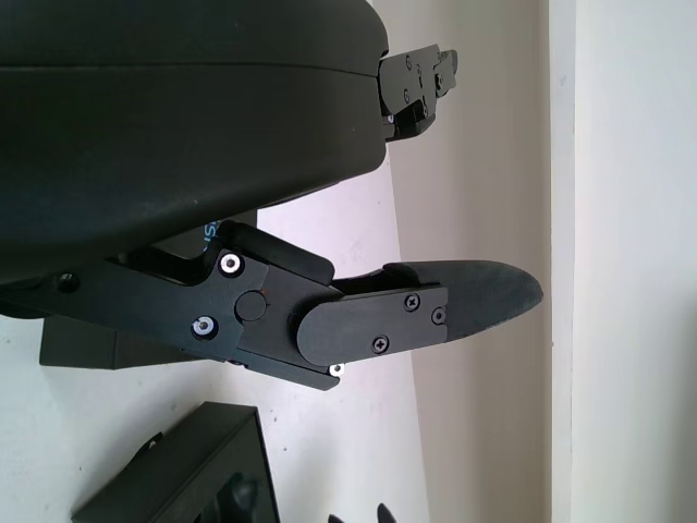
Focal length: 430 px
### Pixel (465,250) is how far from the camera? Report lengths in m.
0.603

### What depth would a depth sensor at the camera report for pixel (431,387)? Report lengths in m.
0.685

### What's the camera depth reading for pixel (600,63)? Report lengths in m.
0.474

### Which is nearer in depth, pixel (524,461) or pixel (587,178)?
pixel (587,178)

